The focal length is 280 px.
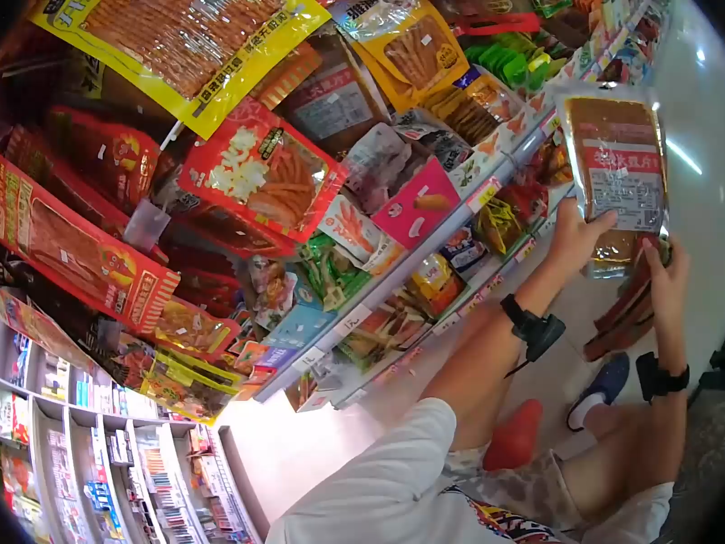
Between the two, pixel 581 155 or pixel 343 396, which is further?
pixel 343 396

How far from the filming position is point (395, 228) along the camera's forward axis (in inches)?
19.46

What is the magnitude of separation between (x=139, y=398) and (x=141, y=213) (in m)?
1.761

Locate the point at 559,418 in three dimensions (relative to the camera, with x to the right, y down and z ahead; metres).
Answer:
(0.752, 0.561, 0.750)

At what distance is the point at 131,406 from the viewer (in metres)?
1.135

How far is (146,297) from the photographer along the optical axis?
292mm

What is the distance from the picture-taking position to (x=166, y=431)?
1.170m

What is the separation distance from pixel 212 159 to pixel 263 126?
86 mm

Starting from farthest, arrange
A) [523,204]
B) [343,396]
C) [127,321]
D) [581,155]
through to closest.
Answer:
[343,396]
[523,204]
[127,321]
[581,155]

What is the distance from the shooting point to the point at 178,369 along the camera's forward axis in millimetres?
482

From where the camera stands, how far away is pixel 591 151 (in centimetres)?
25.4

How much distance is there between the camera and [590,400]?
0.562 m

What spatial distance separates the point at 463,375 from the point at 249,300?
519 millimetres

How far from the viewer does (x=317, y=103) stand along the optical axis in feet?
1.433

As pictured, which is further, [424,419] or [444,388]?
[444,388]

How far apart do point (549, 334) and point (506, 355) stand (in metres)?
0.074

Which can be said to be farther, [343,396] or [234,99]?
[343,396]

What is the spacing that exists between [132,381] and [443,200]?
79.3 centimetres

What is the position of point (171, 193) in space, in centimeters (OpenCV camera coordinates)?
(-30.1, -12.3, 35.2)

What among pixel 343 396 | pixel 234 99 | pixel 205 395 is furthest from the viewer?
pixel 343 396

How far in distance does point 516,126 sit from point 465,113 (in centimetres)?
12.3

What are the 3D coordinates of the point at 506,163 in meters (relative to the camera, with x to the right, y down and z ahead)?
(0.305, -0.228, 0.501)

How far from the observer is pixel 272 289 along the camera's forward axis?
607 millimetres
